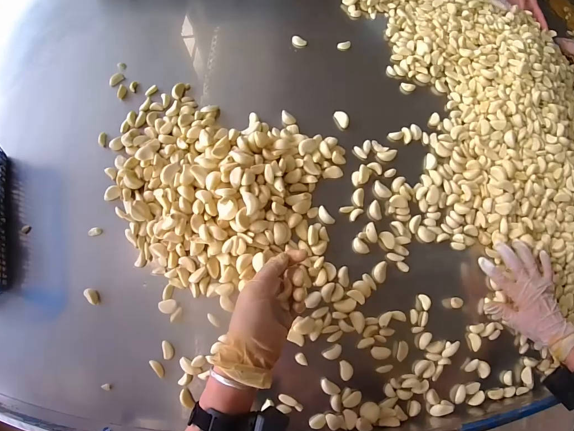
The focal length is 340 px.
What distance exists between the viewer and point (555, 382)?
33.5 cm

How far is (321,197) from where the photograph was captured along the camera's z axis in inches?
19.39

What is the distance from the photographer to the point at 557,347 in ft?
1.12

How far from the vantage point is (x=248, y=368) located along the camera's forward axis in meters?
0.32

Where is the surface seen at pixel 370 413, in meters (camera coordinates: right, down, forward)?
(0.105, 0.271, 0.400)

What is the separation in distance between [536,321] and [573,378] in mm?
109

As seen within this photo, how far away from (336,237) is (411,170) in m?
0.17

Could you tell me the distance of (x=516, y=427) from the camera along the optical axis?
107.3 cm

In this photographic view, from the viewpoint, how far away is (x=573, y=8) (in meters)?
0.72

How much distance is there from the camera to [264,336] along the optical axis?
0.34 m

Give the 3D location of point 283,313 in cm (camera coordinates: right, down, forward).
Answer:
(-0.6, 11.2, 38.3)

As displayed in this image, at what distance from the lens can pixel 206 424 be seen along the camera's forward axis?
302mm

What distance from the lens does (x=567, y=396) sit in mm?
308

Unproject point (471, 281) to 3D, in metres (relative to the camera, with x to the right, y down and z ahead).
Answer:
(0.312, 0.113, 0.515)
